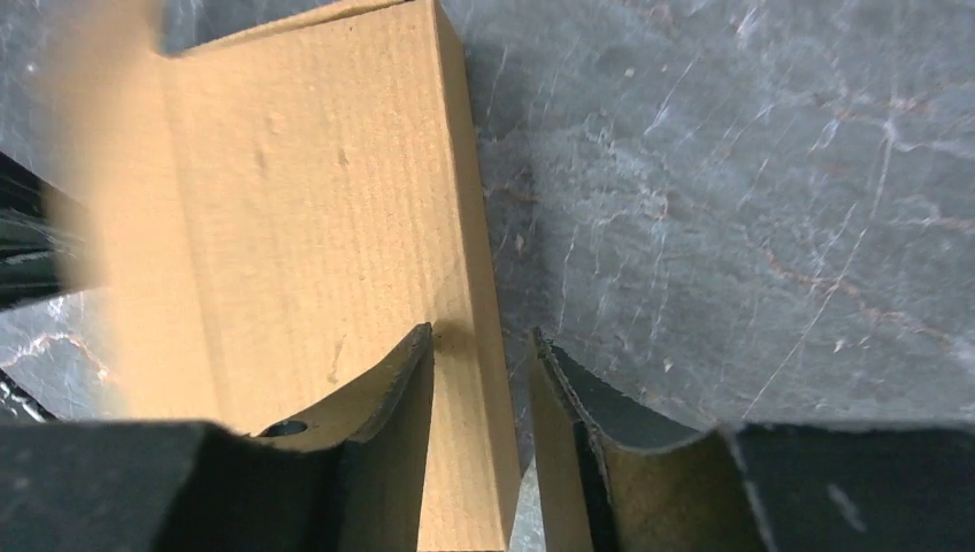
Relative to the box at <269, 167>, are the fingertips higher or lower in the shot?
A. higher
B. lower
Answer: B.
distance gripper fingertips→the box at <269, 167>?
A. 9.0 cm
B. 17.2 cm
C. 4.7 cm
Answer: A.
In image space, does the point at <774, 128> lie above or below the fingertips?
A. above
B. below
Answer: A.
